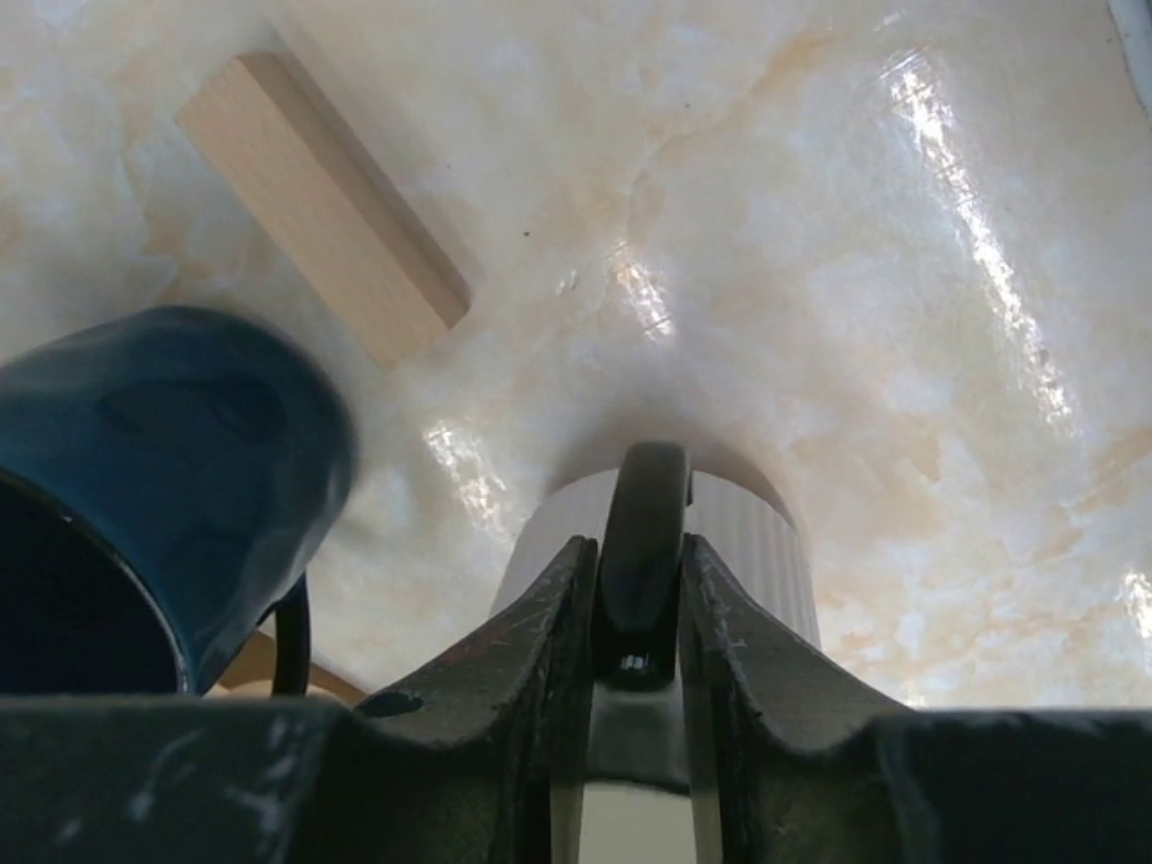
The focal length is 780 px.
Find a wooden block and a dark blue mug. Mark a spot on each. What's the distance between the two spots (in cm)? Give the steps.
Wooden block: pixel (252, 125), depth ≈ 17.5 cm
Dark blue mug: pixel (126, 468), depth ≈ 15.7 cm
Gap across the image ≈ 7.9 cm
Depth gap = 17.5 - 15.7 = 1.8 cm
Straight-line distance = sqrt(gap across the image^2 + depth gap^2) = sqrt(7.9^2 + 1.8^2) = 8.1 cm
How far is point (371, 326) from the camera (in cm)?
19.5
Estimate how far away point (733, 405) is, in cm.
20.8
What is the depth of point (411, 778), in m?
0.039
